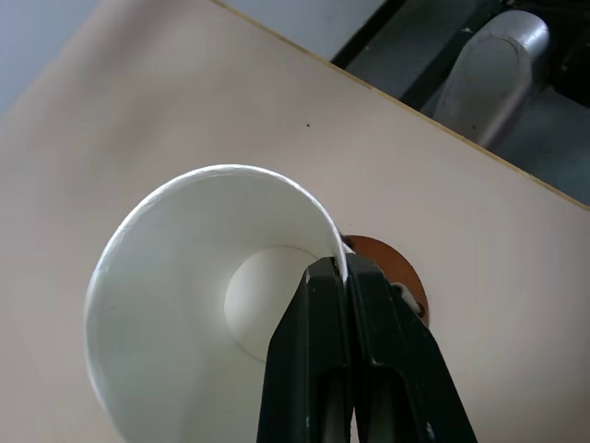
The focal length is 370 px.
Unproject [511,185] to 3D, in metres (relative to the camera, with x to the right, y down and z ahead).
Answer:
(0.135, -0.024, 0.226)

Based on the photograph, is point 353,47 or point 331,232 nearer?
point 331,232

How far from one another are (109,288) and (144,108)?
0.29 meters

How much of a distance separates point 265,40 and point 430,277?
0.24m

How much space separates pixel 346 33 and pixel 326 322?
3.076 feet

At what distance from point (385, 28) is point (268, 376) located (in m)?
1.04

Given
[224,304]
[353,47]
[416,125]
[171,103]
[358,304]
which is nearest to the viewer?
[358,304]

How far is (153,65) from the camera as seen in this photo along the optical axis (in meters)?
0.35

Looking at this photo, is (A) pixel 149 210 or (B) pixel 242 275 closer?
(A) pixel 149 210

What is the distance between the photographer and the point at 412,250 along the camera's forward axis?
0.762ft

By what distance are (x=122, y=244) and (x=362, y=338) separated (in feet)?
0.23

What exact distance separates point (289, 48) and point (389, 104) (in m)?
0.10

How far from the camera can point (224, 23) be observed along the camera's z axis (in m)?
0.33

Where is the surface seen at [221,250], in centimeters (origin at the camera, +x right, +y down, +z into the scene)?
(-2.8, 1.0, 13.8)

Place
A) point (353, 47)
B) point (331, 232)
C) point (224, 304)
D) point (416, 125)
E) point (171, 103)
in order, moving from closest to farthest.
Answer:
point (331, 232), point (224, 304), point (416, 125), point (171, 103), point (353, 47)

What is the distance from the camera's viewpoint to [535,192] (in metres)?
0.22

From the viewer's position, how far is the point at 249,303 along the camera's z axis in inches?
5.95

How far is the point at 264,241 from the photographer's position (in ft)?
0.49

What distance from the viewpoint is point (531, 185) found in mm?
222

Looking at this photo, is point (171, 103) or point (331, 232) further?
point (171, 103)

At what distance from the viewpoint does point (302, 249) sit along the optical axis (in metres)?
0.15

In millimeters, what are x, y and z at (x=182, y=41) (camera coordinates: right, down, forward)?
(-108, -173, 344)

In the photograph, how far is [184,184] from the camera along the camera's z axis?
0.10 m
